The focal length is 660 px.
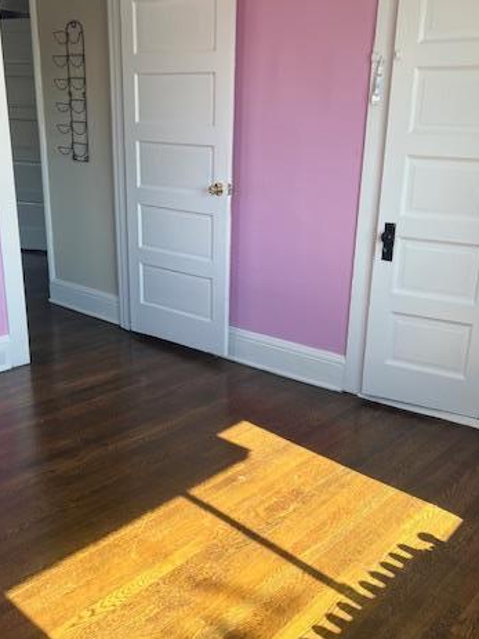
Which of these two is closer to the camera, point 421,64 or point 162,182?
point 421,64

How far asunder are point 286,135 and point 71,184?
77.4 inches

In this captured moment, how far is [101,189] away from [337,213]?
6.36 ft

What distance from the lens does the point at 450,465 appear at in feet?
9.46

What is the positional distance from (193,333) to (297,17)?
1.91 metres

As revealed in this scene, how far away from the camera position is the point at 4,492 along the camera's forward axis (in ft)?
8.56

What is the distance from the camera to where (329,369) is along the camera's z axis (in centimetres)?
375

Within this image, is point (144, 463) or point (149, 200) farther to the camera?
point (149, 200)

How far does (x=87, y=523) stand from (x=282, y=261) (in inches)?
78.2

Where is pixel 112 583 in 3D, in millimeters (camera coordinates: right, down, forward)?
(-411, 853, 2085)

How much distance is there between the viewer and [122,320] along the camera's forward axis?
15.5ft

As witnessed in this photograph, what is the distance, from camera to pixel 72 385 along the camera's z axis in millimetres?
3696

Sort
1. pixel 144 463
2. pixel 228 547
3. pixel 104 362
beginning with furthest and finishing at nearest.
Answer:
pixel 104 362 > pixel 144 463 > pixel 228 547

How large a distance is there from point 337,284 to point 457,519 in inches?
60.6

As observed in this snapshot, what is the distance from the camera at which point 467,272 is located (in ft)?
10.4

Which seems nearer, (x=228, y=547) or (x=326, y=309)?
(x=228, y=547)

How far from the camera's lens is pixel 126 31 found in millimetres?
4110

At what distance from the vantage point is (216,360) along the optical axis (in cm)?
416

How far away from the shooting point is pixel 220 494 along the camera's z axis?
103 inches

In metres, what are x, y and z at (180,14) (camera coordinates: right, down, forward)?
(-0.33, -1.71, 3.83)

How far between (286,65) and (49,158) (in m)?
2.23

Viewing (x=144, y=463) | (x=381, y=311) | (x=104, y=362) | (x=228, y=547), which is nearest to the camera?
(x=228, y=547)

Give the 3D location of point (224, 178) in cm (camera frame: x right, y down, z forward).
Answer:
(-9, -81, 387)
